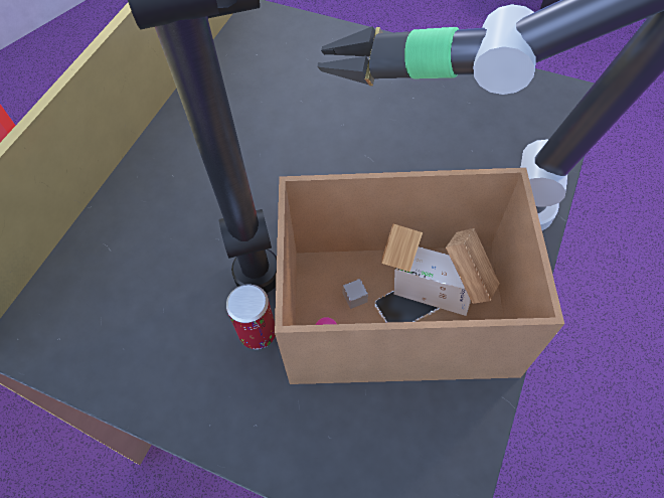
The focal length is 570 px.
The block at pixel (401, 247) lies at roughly 92 centimeters from the camera.
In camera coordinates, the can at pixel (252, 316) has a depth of 87 centimeters.
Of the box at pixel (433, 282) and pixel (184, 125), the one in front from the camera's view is the box at pixel (433, 282).
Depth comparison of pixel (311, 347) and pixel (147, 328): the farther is pixel (147, 328).
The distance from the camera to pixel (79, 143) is 106 centimeters.
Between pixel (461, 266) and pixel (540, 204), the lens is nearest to pixel (461, 266).
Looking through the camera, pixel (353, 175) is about 88 centimeters away.
